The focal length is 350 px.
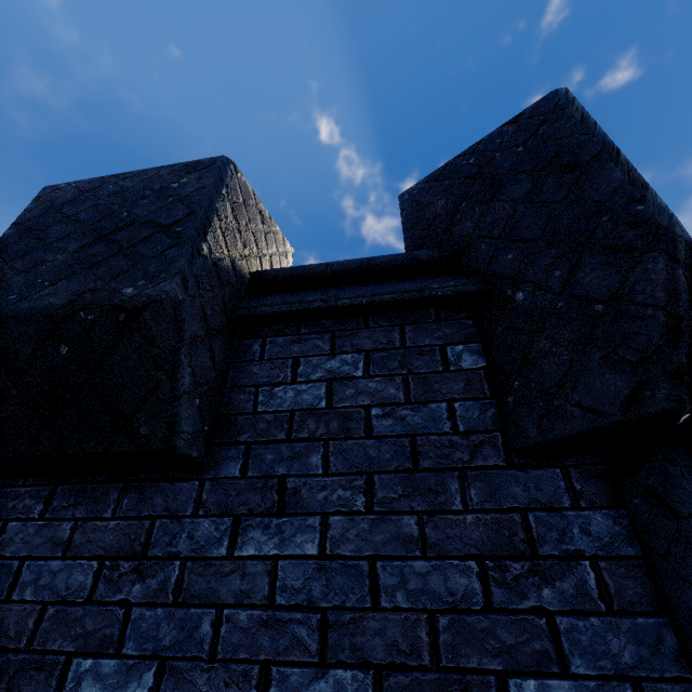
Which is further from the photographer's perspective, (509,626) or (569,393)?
(569,393)

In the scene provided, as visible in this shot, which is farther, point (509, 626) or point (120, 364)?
point (120, 364)

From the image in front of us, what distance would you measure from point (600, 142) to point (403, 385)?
1380 millimetres

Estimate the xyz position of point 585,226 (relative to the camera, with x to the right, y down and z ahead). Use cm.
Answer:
(100, -50, 144)

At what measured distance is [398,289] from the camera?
6.07 ft

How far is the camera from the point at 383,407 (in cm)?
159

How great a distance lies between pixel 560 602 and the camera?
112 cm

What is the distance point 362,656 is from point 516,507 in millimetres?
728

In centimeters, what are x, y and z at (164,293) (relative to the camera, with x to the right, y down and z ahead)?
(-80, -23, 152)

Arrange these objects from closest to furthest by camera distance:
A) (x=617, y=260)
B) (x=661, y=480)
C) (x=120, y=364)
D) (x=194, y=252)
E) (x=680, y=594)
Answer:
(x=680, y=594)
(x=661, y=480)
(x=617, y=260)
(x=120, y=364)
(x=194, y=252)

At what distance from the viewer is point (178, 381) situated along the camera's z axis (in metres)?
1.46

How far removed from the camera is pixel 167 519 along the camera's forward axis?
1.47 m

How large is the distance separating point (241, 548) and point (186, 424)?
1.79ft

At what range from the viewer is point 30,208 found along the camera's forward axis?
218cm

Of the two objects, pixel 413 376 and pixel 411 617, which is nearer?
pixel 411 617

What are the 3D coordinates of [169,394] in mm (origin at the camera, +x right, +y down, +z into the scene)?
(-726, 198, 1421)

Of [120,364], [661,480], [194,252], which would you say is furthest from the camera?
[194,252]

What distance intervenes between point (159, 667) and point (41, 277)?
179 cm

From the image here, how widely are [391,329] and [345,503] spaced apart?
87 centimetres

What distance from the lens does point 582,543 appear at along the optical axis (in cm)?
120

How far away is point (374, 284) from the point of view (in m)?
2.05

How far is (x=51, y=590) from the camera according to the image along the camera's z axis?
54.9 inches

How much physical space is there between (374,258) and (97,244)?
4.99ft
